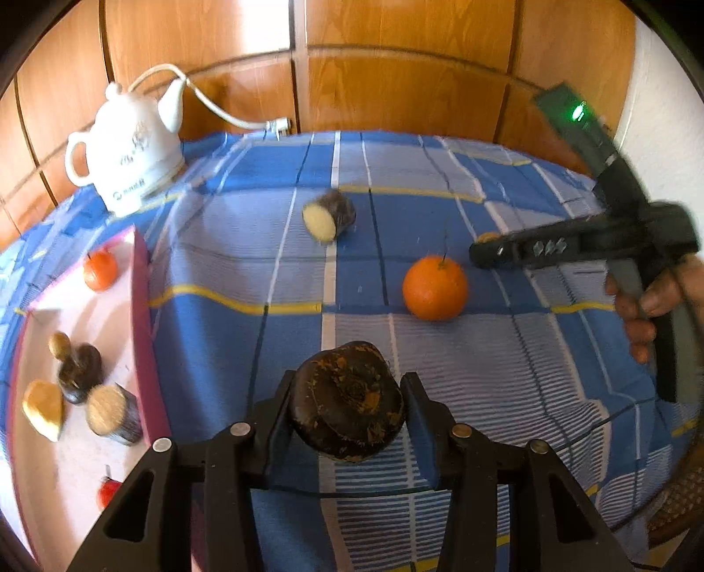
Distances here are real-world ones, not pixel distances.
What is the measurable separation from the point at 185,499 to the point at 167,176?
39.5cm

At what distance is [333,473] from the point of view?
110 millimetres

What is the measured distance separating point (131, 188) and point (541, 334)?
47.7 centimetres

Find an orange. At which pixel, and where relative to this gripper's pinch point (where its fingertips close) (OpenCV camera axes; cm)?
(434, 288), offset (4.8, -4.5, 1.8)

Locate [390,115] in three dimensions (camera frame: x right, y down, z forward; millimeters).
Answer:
(72, -341, 392)

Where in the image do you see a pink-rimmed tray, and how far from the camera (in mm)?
(143, 308), 152 mm

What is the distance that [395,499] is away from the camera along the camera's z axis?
0.334ft

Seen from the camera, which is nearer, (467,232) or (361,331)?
(361,331)

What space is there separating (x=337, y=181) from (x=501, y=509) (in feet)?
1.028

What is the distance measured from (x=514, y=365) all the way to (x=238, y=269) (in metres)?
0.204

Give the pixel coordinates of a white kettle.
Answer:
[128, 154]

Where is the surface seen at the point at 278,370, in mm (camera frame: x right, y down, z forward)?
(-39, 35, 142)

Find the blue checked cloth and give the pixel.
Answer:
[484, 374]

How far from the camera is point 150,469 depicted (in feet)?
0.160

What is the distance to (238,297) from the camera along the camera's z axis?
17.0 centimetres

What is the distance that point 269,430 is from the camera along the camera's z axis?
73 millimetres

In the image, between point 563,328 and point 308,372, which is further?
point 563,328

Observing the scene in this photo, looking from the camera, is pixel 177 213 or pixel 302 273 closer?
pixel 302 273

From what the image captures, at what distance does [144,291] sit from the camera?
0.541ft

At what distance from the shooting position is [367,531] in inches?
3.59

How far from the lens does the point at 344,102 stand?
0.371 meters
